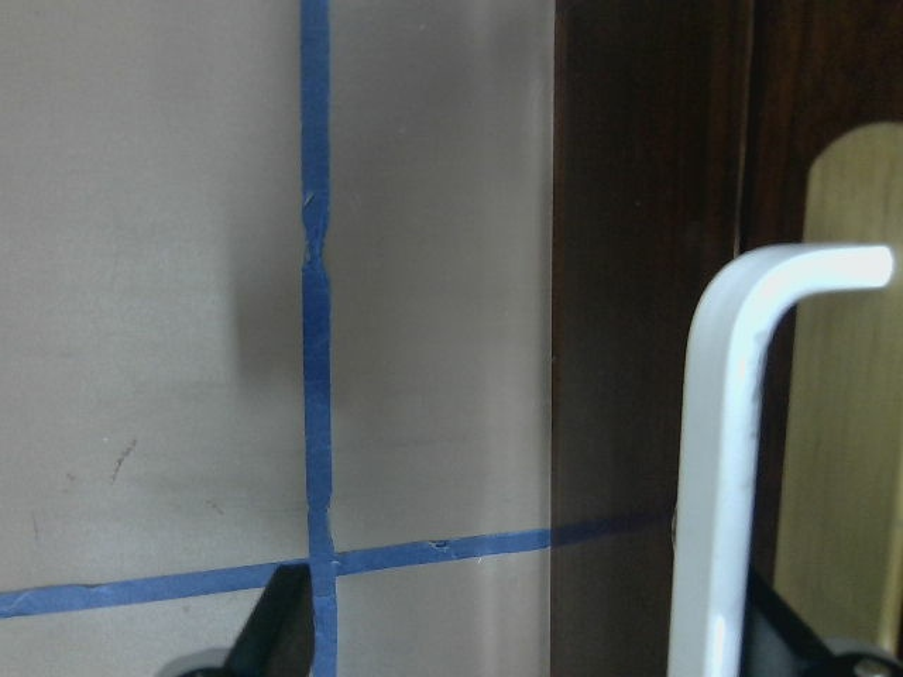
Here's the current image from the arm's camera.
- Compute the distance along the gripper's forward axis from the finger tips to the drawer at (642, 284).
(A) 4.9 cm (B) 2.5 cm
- A
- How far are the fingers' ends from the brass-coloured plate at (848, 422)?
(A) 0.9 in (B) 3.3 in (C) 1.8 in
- B
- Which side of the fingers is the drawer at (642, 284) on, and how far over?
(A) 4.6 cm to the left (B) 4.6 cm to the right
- B
